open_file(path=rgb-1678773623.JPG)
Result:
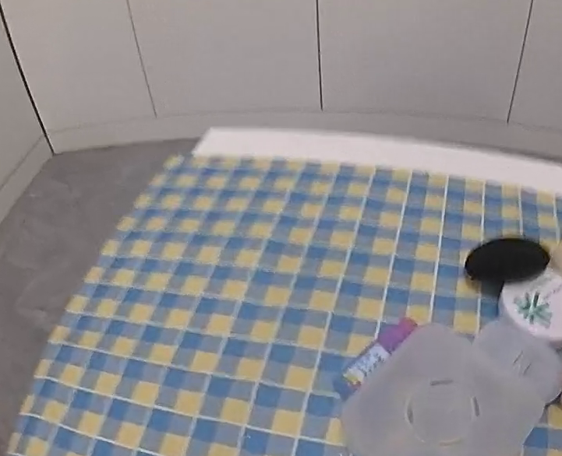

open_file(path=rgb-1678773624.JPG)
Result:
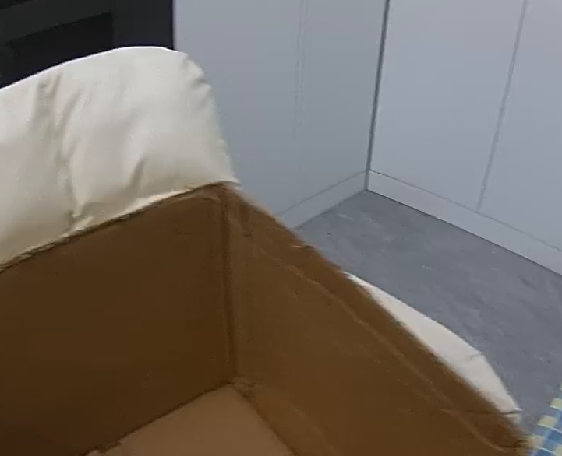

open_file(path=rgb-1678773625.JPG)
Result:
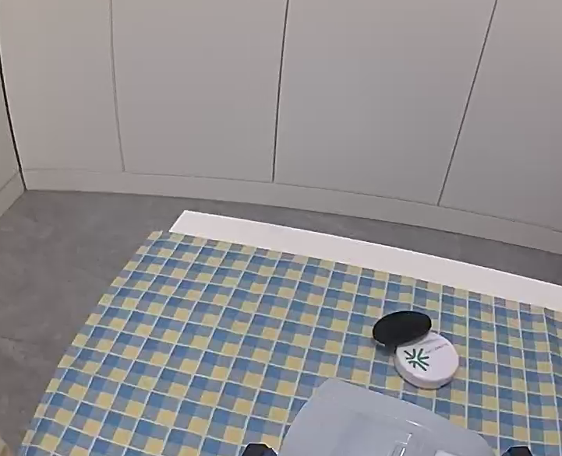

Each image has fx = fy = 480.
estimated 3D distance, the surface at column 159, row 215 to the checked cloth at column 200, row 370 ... 103.8 cm
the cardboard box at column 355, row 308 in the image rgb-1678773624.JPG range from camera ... 25.8 cm
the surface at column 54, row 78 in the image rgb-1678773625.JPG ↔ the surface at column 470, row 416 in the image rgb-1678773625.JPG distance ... 139.4 cm
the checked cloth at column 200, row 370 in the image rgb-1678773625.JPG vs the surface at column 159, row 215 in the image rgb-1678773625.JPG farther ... the surface at column 159, row 215 in the image rgb-1678773625.JPG
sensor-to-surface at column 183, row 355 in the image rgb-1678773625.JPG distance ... 40.9 cm
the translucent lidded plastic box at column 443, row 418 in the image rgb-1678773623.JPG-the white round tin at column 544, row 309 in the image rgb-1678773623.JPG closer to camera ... the translucent lidded plastic box
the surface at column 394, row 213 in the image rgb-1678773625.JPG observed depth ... 135.4 cm
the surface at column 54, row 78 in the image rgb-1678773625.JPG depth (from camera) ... 127.4 cm
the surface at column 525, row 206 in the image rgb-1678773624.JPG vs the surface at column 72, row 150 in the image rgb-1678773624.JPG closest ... the surface at column 72, row 150 in the image rgb-1678773624.JPG
